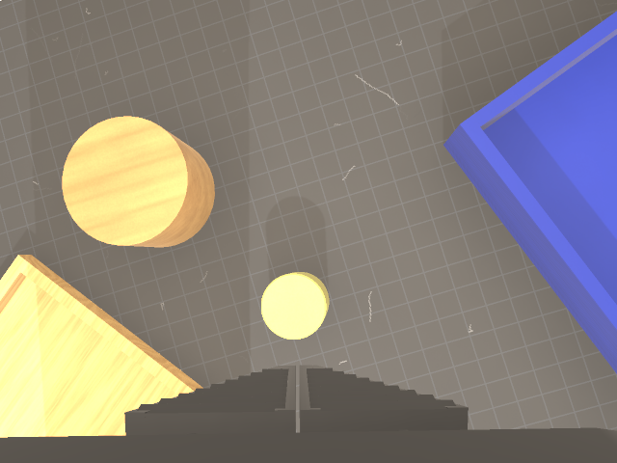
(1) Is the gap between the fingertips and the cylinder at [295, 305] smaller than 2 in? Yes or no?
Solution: No
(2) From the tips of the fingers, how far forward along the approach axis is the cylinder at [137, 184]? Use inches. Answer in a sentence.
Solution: The along-axis distance from the fingertips to the cylinder at [137, 184] works out to 3.8 in.
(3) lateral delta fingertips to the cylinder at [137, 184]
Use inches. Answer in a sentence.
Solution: I need to move sideways to line up with the cylinder at [137, 184], and the move is 2.7 in left.
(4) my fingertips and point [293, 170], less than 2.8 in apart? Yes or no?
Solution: No
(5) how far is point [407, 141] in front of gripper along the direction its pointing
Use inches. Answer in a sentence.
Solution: Along where the gripper points, the separation between its tips and point [407, 141] is 5.2 in.
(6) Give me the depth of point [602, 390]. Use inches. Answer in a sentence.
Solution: The camera is separated from point [602, 390] by 9.6 in.
